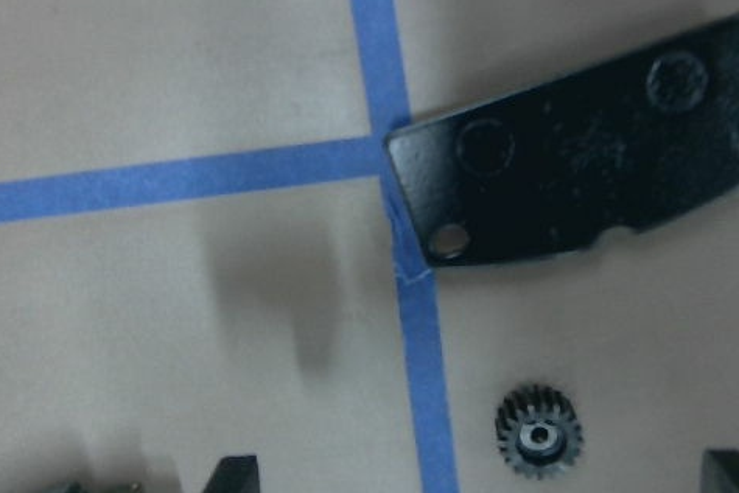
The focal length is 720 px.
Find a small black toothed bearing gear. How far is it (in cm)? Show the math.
Location: (537, 428)
Endpoints: (531, 384), (546, 476)
Apparent size = √((546 - 531)² + (476 - 384)²) = 93 px
True size ≈ 2.3 cm
Distance = focal length · true size / apparent size = 720 · 2.3 / 93 = 17.8 cm
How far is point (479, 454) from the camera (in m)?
0.195
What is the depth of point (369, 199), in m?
0.178
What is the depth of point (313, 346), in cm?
18.7
